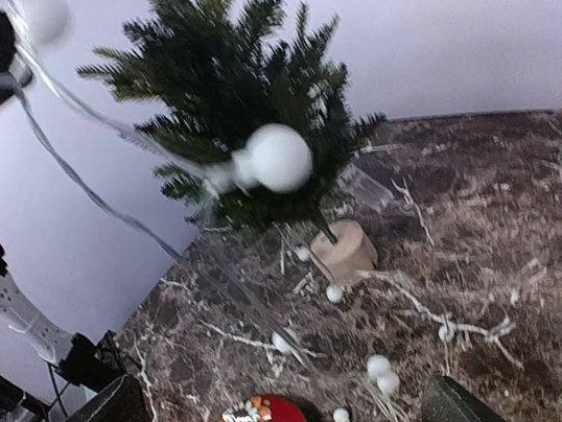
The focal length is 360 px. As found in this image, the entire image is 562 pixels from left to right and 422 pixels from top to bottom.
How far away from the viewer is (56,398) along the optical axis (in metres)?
0.678

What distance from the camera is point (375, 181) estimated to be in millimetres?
582

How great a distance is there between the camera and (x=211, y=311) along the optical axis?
592 millimetres

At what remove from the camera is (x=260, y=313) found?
51.8 centimetres

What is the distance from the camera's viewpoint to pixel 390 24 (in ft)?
1.800

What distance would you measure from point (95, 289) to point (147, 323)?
0.184 m

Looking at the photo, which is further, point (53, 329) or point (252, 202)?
point (53, 329)

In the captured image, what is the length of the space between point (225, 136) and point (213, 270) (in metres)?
0.431

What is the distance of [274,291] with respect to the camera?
0.537 meters

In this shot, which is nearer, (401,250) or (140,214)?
(401,250)

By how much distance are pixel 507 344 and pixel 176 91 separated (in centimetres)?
37.9

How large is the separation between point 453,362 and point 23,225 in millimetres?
834

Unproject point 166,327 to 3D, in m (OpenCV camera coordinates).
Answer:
(-0.221, 0.223, 0.640)

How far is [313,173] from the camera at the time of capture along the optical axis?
336mm

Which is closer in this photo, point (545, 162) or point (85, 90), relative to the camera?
point (545, 162)

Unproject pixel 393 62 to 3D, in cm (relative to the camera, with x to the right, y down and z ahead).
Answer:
(21.0, -28.0, 61.1)

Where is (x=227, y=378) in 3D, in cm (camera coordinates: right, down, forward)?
(-7.5, 23.1, 45.4)

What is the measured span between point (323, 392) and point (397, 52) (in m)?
0.564

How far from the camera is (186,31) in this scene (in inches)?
11.06

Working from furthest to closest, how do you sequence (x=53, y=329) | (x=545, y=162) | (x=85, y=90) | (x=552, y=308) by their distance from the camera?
(x=85, y=90)
(x=53, y=329)
(x=545, y=162)
(x=552, y=308)

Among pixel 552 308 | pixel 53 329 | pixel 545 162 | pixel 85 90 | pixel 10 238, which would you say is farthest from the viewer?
pixel 85 90

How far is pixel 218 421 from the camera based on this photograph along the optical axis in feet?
1.258

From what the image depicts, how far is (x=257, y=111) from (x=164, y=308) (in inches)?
21.20
